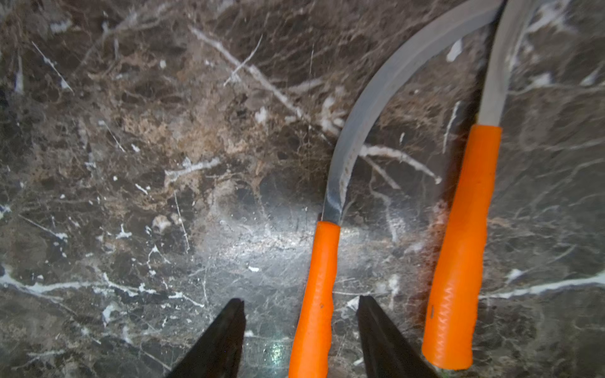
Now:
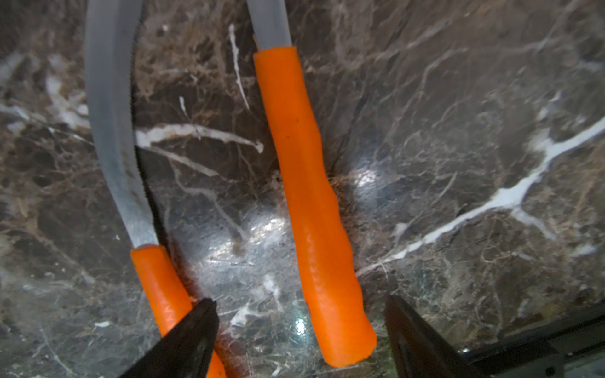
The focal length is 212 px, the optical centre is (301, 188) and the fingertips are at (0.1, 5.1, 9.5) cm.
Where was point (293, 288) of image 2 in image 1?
[409, 292]
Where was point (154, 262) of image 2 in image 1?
[331, 237]
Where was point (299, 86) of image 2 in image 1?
[494, 153]
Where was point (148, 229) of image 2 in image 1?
[338, 211]
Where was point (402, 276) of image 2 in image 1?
[500, 313]
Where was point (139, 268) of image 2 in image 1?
[318, 237]
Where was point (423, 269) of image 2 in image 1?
[519, 314]
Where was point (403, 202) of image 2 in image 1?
[525, 254]
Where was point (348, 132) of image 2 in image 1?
[505, 190]
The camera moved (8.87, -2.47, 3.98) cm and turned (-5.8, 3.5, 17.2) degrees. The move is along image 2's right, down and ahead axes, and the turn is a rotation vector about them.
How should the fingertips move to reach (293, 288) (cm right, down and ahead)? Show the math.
In image 1: (409, 292)
Lens distortion: small
Corrected for the turn = (409, 292) rotated by (5.8, -3.5, -17.2) degrees = (411, 232)
Disparity in x = 411 - 293 = 118 px
Pixels from centre = 411 - 301 = 110 px
Depth = (focal length · move right - pixels from centre · move ahead) / disparity = (212 · 8.87 - 110 · 3.98) / 118 = (1880.44 - 437.8) / 118 = 1442.64 / 118 = 12.2 cm
Right of the camera ≈ -0.5 cm
Down from the camera ≈ 5.4 cm
From the fingertips = (right, down, depth) - fingertips = (-0.5, 5.4, 12.2) - (0.1, 5.1, 9.5) = (-0.6, 0.3, 2.7) cm
Between the fingers? no
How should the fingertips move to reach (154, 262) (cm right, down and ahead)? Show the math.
In image 1: (331, 237)
Lens distortion: small
Corrected for the turn = (331, 237) rotated by (5.8, -3.5, -17.2) degrees = (327, 206)
Disparity in x = 327 - 154 = 173 px
Pixels from centre = 327 - 301 = 26 px
Depth = (focal length · move right - pixels from centre · move ahead) / disparity = (212 · 8.87 - 26 · 3.98) / 173 = (1880.44 - 103.48) / 173 = 1776.96 / 173 = 10.3 cm
Right of the camera ≈ -7.2 cm
Down from the camera ≈ 3.4 cm
From the fingertips = (right, down, depth) - fingertips = (-7.2, 3.4, 10.3) - (0.1, 5.1, 9.5) = (-7.3, -1.7, 0.8) cm
Between the fingers? no
